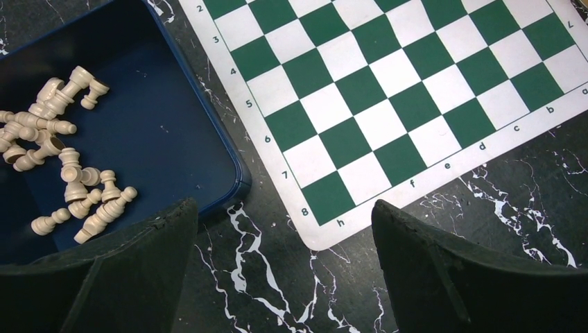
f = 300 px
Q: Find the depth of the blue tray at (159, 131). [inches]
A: 10.9
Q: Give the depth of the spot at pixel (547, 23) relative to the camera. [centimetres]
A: 28.5
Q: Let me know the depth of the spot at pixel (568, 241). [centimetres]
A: 26.3
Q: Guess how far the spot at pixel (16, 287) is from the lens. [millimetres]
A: 50
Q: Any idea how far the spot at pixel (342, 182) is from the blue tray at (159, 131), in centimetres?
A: 17.4
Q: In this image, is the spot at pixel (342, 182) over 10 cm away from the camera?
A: Yes
